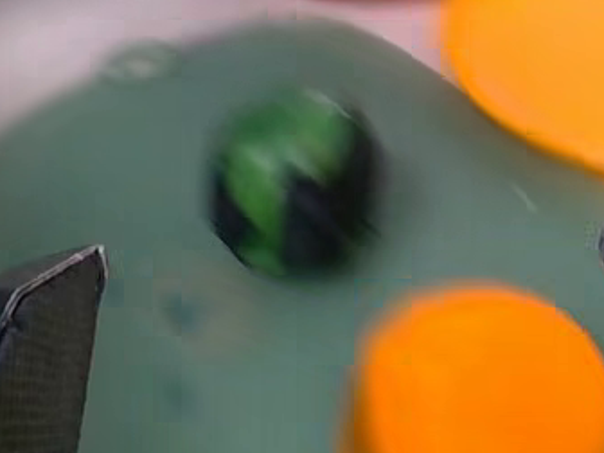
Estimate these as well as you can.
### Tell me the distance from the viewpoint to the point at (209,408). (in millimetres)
The depth is 213 mm.

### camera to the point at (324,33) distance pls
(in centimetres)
35.6 cm, roughly.

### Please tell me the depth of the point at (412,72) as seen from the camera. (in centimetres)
The camera is 32.2 cm from the point at (412,72).

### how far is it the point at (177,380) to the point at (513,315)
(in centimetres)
Around 11.1 cm.

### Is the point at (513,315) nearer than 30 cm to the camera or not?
Yep

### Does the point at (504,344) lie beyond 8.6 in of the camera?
Nope

